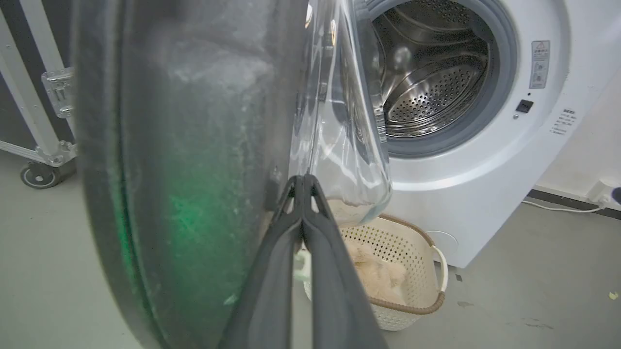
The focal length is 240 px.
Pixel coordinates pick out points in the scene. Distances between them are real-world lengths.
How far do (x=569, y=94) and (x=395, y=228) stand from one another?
0.425 meters

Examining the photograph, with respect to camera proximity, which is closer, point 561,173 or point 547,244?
point 547,244

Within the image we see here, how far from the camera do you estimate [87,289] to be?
0.524 m

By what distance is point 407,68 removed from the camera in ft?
2.495

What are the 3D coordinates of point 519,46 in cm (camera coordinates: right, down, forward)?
(35.3, -20.4, 37.9)

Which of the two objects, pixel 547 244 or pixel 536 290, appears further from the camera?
pixel 547 244

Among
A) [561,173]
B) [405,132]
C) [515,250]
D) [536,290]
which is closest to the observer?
[405,132]

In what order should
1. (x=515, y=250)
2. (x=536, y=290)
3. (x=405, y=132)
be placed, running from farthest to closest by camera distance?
(x=515, y=250), (x=536, y=290), (x=405, y=132)

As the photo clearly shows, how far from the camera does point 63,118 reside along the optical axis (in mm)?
646

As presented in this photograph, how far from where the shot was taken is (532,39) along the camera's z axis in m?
0.367

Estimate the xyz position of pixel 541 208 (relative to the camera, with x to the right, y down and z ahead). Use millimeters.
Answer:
(979, 170, 957)

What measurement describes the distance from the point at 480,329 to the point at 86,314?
890 millimetres

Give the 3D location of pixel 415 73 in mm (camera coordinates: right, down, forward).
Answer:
(344, -305, 759)

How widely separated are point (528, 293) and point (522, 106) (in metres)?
0.557

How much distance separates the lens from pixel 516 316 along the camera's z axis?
1.885ft

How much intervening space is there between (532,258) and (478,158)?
1.765ft

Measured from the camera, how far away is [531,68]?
388mm

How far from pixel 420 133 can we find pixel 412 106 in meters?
0.317

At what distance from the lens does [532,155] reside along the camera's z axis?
440 mm

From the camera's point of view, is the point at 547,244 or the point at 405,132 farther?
the point at 547,244

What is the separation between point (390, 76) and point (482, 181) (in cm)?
45.3

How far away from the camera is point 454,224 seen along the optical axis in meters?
0.571

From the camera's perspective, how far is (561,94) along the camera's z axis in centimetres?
37.8
